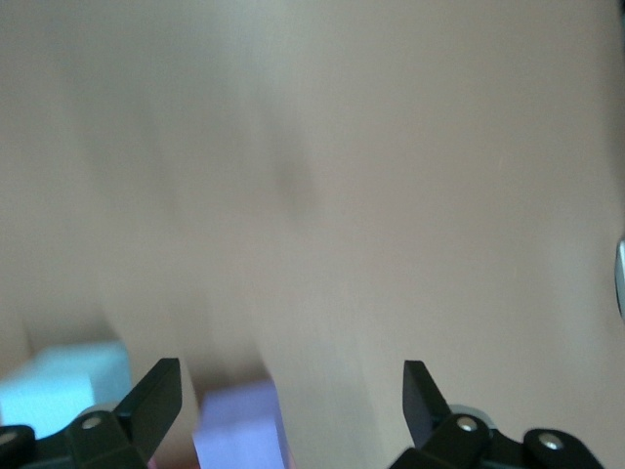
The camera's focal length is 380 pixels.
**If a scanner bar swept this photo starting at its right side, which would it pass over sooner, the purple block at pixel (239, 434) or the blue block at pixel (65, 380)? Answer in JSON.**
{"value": "the purple block"}

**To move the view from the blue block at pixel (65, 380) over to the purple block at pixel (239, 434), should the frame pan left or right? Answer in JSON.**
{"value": "right"}

